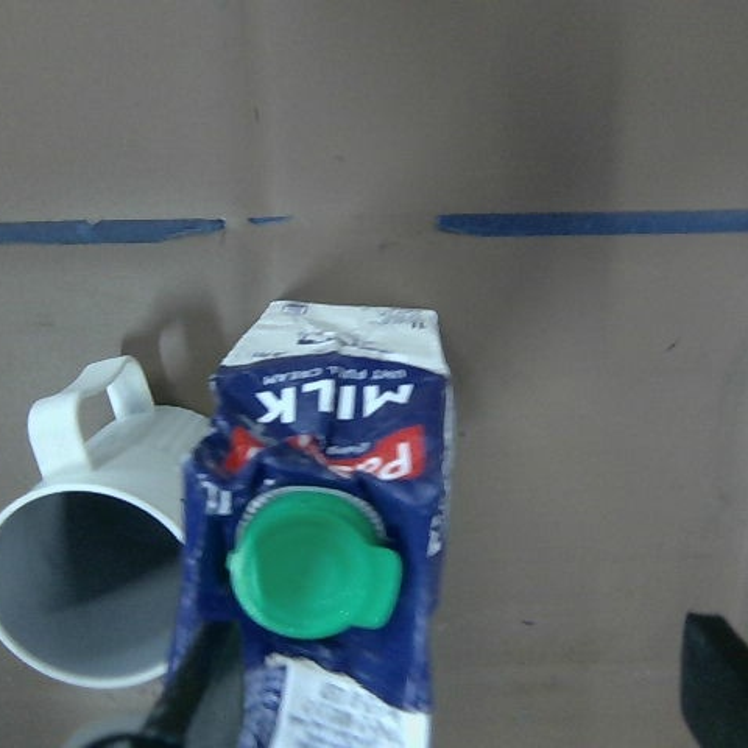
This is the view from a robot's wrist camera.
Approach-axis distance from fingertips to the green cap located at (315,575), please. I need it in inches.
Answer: 0.4 in
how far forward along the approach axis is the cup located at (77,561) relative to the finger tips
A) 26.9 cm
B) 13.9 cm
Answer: B)
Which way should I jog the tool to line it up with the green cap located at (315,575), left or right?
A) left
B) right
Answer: A)
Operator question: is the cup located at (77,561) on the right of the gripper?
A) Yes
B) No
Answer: B)
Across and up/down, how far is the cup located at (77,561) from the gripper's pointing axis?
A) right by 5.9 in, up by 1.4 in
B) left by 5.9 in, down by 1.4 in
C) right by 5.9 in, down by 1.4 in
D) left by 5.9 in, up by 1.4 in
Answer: B)
